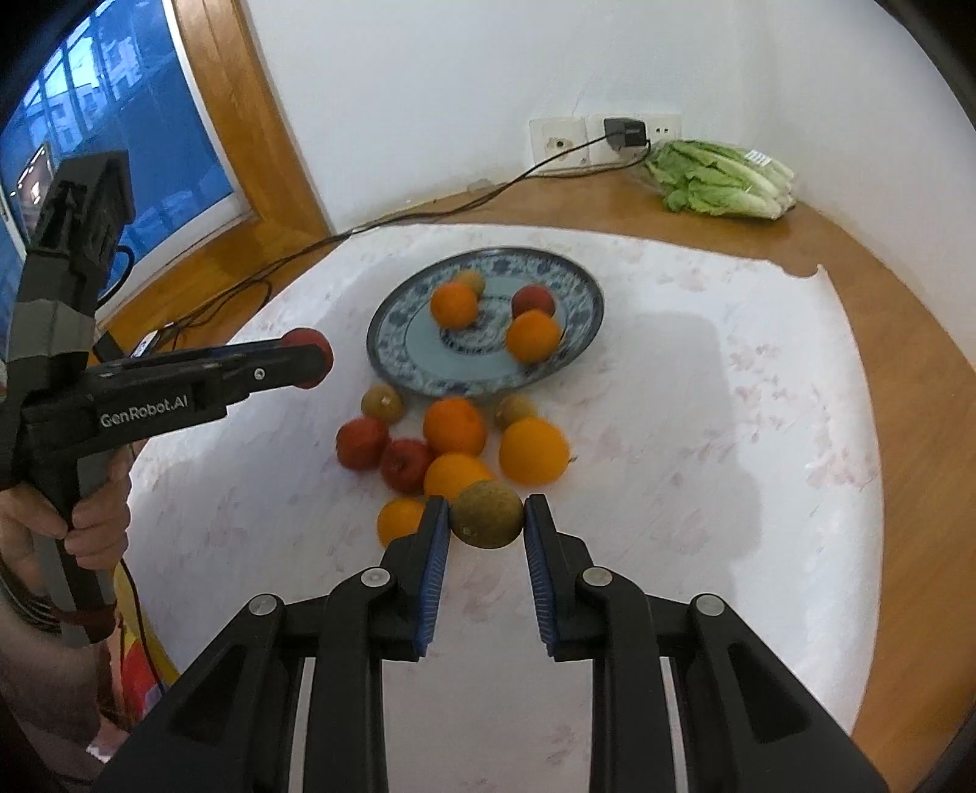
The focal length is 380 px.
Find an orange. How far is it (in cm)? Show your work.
Location: (534, 334)
Endpoints: (513, 356), (551, 318)
Apparent size = √((551 - 513)² + (356 - 318)²) = 54 px
Actual size ≈ 3.4 cm
Depth = focal length × actual size / apparent size = 380 × 3.4 / 54 = 23.9 cm
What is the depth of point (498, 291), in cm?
29.9
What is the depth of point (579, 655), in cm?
6.6
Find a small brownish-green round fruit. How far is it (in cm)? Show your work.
Location: (486, 513)
Endpoints: (487, 480), (487, 548)
Apparent size = 548 - 480 = 68 px
Actual size ≈ 2.2 cm
Depth = focal length × actual size / apparent size = 380 × 2.2 / 68 = 12.3 cm
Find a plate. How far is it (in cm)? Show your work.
Location: (425, 359)
Endpoints: (368, 351), (602, 293)
Apparent size = √((602 - 368)² + (351 - 293)²) = 241 px
Actual size ≈ 17.5 cm
Depth = focal length × actual size / apparent size = 380 × 17.5 / 241 = 27.6 cm
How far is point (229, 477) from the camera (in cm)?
24.1
